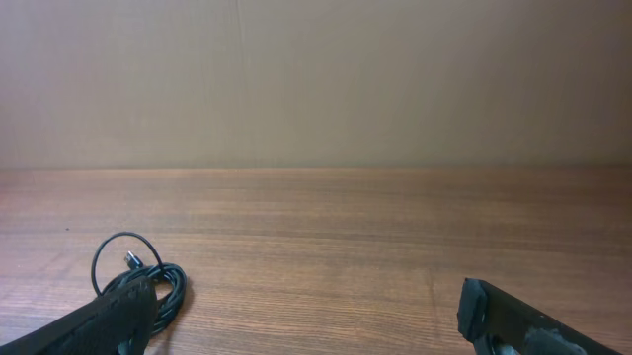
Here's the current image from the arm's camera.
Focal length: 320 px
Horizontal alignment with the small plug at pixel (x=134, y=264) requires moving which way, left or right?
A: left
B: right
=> A: left
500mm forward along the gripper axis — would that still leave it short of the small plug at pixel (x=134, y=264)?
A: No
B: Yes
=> A: No
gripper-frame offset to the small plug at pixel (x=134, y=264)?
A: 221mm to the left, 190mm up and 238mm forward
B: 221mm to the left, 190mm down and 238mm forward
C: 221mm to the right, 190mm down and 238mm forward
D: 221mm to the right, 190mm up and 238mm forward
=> B: 221mm to the left, 190mm down and 238mm forward
